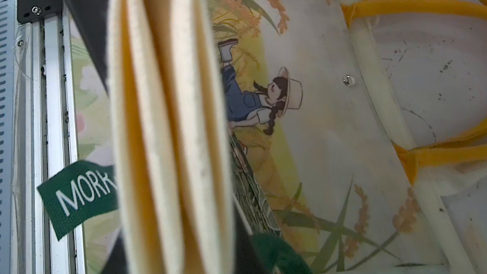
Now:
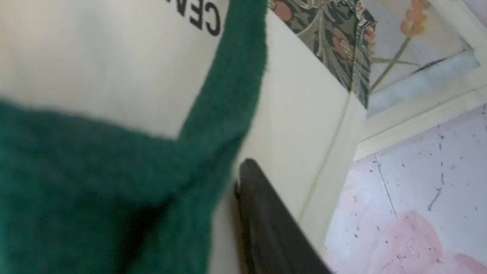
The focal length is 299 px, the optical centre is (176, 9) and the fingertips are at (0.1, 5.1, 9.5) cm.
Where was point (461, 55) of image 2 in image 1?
[438, 267]
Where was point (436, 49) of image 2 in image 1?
[418, 252]
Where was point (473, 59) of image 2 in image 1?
out of view
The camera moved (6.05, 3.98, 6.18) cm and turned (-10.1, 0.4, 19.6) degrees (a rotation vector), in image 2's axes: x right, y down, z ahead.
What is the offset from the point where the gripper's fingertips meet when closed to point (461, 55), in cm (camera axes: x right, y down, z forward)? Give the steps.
Same point in image 1: (438, 267)
Lens distortion: small, but non-square pixels can throw off triangulation
Depth ≈ 21.6 cm
Right of the camera ≈ 20.6 cm
Down from the camera ≈ 3.1 cm
Offset = (right, down, depth) − fingertips = (20.6, 3.1, 21.6) − (0.1, 5.1, 9.5) = (20.5, -2.0, 12.1) cm
If I closed now, would that point be between the fingertips? no
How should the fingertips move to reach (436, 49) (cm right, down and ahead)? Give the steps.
Same point in image 1: (418, 252)
Lens distortion: small, but non-square pixels can throw off triangulation
Depth ≈ 22.1 cm
Right of the camera ≈ 19.2 cm
Down from the camera ≈ 2.8 cm
Offset = (right, down, depth) − fingertips = (19.2, 2.8, 22.1) − (0.1, 5.1, 9.5) = (19.1, -2.3, 12.6) cm
If I closed now, would that point be between the fingertips? no
